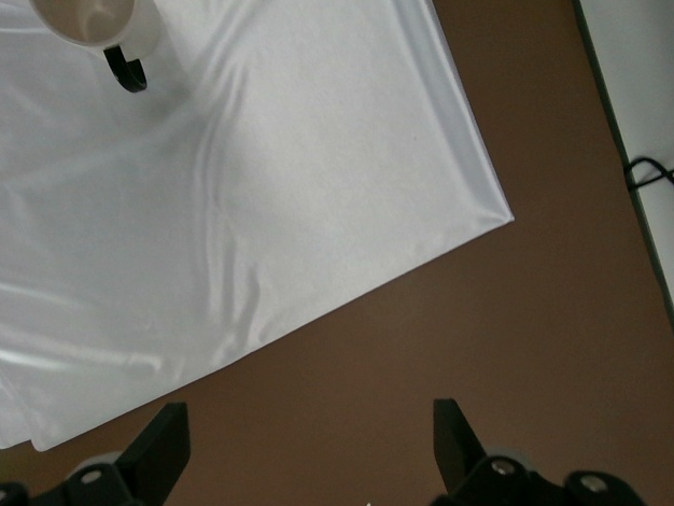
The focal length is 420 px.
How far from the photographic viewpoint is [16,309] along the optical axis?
19.37 inches

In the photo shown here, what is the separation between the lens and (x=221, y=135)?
19.10 inches

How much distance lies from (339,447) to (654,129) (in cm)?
60.5

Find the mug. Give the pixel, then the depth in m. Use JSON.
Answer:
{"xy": [95, 16], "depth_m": 0.440}

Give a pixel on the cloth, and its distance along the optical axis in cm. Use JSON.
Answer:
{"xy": [230, 210], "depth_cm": 50.2}

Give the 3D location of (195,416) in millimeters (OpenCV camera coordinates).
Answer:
(-186, 215, 545)

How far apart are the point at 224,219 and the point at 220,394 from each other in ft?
0.758

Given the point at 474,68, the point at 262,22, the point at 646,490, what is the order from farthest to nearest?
the point at 646,490, the point at 474,68, the point at 262,22

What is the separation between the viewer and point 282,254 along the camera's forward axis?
52.0cm

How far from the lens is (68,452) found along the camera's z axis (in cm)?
53.3

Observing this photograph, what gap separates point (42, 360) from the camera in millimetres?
505

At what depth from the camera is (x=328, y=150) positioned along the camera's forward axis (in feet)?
1.651

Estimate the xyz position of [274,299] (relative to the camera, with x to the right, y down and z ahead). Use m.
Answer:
(-0.080, 0.059, 0.528)

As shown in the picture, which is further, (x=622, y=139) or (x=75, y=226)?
(x=622, y=139)

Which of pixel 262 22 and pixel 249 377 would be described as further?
pixel 249 377

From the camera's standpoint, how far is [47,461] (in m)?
0.532

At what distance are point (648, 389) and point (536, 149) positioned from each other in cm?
41.3

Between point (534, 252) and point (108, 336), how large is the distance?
1.840ft

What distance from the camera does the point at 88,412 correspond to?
20.58 inches
